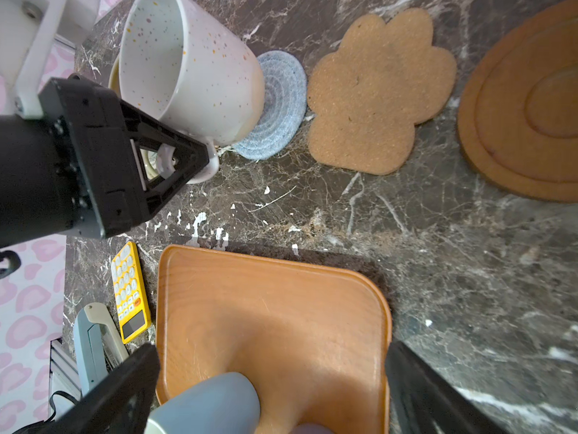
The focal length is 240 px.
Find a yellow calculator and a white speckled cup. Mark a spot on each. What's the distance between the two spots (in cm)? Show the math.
Yellow calculator: pixel (126, 273), depth ≈ 40.7 cm
White speckled cup: pixel (189, 69), depth ≈ 15.2 cm
Gap in the image plane ≈ 25.8 cm
Depth gap = 40.7 - 15.2 = 25.5 cm
Total distance = √(gap in the image plane² + depth gap²) = √(25.8² + 25.5²) = 36.3 cm
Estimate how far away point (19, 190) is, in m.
0.10
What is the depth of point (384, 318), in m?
0.20
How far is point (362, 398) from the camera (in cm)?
20.5
